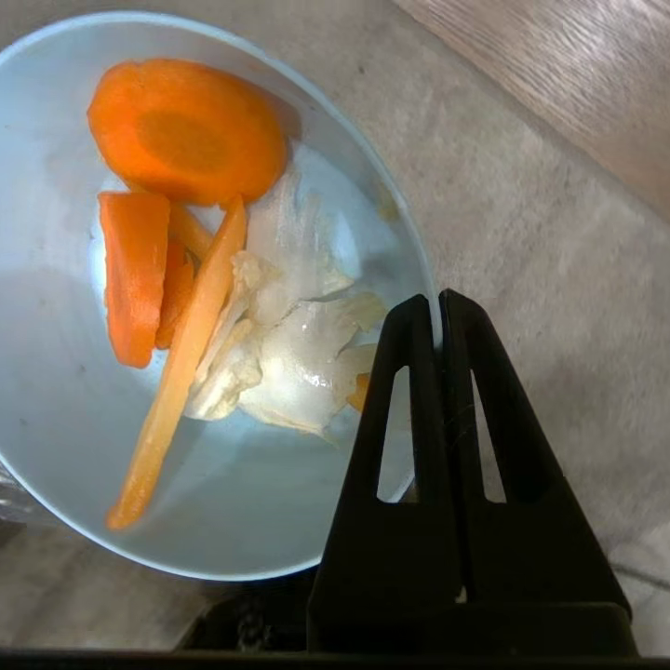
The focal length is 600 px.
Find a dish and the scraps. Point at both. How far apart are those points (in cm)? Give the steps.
Dish: at (13, 308), depth ≈ 14.7 cm
Scraps: at (188, 130), depth ≈ 12.9 cm
Offset across the image ≈ 6.2 cm
Depth offset = 14.7 - 12.9 = 1.8 cm
Straight-line distance = √(offset across the image² + depth offset²) = √(6.2² + 1.8²) = 6.5 cm
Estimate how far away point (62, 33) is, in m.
0.11
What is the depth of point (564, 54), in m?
0.56
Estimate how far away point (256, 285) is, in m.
0.15
